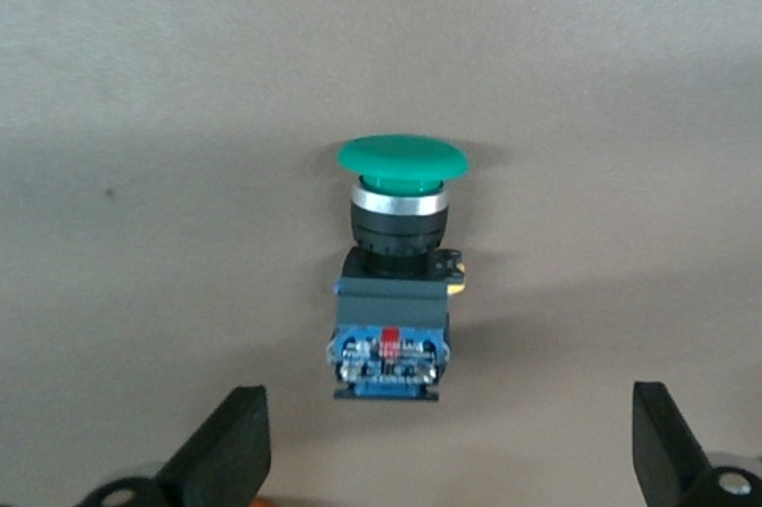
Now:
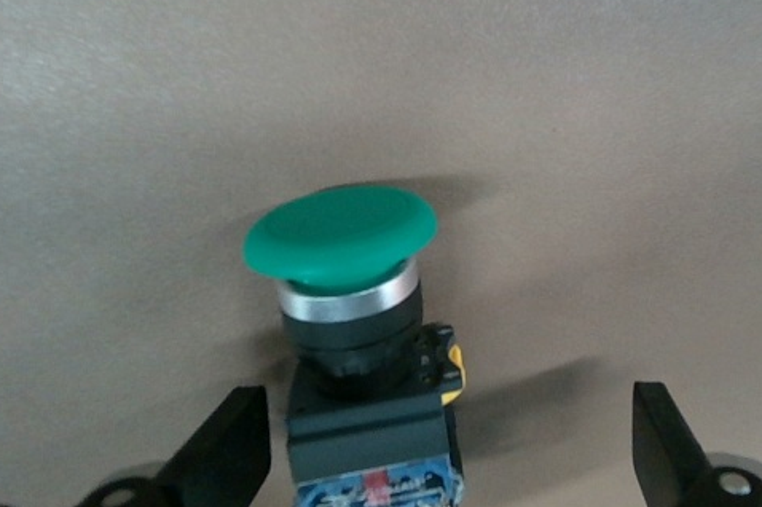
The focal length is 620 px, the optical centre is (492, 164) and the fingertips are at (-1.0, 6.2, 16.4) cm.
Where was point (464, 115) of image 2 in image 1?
[500, 103]
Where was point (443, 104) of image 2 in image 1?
[487, 92]
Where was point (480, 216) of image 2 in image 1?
[498, 178]
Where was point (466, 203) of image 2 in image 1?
[489, 166]
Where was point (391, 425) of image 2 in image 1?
[409, 297]
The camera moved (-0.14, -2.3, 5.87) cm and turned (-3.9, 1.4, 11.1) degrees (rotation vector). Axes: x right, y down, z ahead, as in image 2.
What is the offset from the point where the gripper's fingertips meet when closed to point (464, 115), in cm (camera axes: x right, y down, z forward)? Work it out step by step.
In image 1: (500, 103)
Lens distortion: small
With the camera's turn undone = (500, 103) rotated by (3.9, -1.4, -11.1) degrees = (469, 61)
Disparity in y = 61 − 115 = -54 px
Pixels from centre = 61 − 164 = -103 px
Depth = (focal length × move down − pixels from centre × move ahead) ÷ disparity = (620 × (-2.3) − (-103) × 5.87) ÷ (-54) = (-1426 − (-604.61)) ÷ (-54) = -821.39 ÷ (-54) = 15.2 cm
Right of the camera = (x − centre x) × depth ÷ focal length = (464 − 492) × 15.2 ÷ 620 = -0.7 cm
Down from the camera = (y − centre y) × depth ÷ focal length = (115 − 164) × 15.2 ÷ 620 = -1.2 cm
Offset = (right, down, depth) − fingertips = (-0.7, -1.2, 15.2) − (-1.0, 6.2, 16.4) = (0.3, -7.4, -1.2) cm
Between the fingers? no
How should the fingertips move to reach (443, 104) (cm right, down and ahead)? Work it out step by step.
In image 1: (487, 92)
Lens distortion: small
With the camera's turn undone = (487, 92) rotated by (3.9, -1.4, -11.1) degrees = (454, 53)
Disparity in y = 53 − 104 = -51 px
Pixels from centre = 53 − 164 = -111 px
Depth = (focal length × move down − pixels from centre × move ahead) ÷ disparity = (620 × (-2.3) − (-111) × 5.87) ÷ (-51) = (-1426 − (-651.57)) ÷ (-51) = -774.43 ÷ (-51) = 15.2 cm
Right of the camera = (x − centre x) × depth ÷ focal length = (443 − 492) × 15.2 ÷ 620 = -1.2 cm
Down from the camera = (y − centre y) × depth ÷ focal length = (104 − 164) × 15.2 ÷ 620 = -1.5 cm
Offset = (right, down, depth) − fingertips = (-1.2, -1.5, 15.2) − (-1.0, 6.2, 16.4) = (-0.2, -7.7, -1.2) cm
Between the fingers? no
